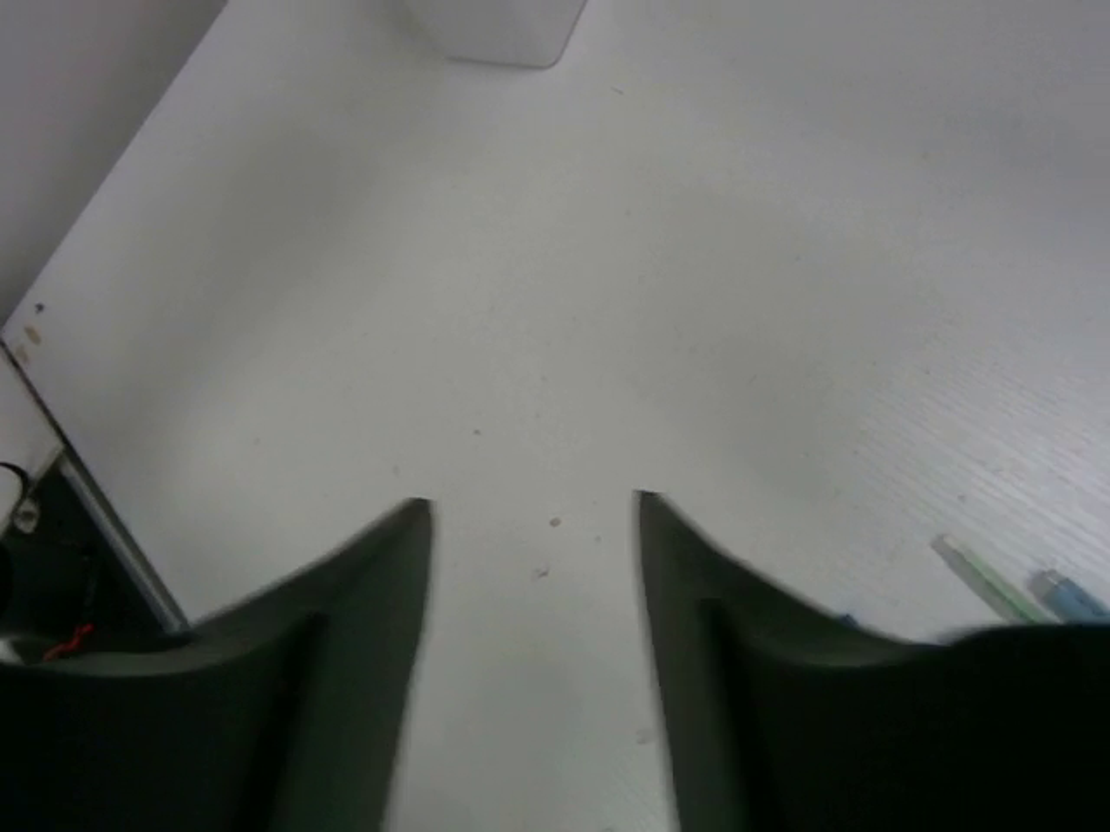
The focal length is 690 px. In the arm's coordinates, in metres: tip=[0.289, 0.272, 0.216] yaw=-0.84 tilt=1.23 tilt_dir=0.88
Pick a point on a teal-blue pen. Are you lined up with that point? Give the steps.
Teal-blue pen: at (1072, 605)
Going straight down, the gripper lands at: (709, 581)
Offset right in the picture ≈ 0.136 m
Offset up in the picture ≈ -0.016 m
Picture right, in the arm's axes = (cos(yaw), sin(yaw)) = (cos(-0.84), sin(-0.84)) = (0.667, -0.745)
Picture up, in the arm's axes = (-sin(yaw), cos(yaw)) = (0.745, 0.667)
Move = offset right × picture right + offset up × picture up = 0.136 × (0.667, -0.745) + (-0.016) × (0.745, 0.667) = (0.079, -0.112) m
Target = tip + move = (0.289, 0.272) + (0.079, -0.112) = (0.368, 0.160) m
Distance to move = √(0.079² + (-0.112)²) = 0.137 m
Lined up (within 0.02 m)? 0.137 ≥ 0.02, so no
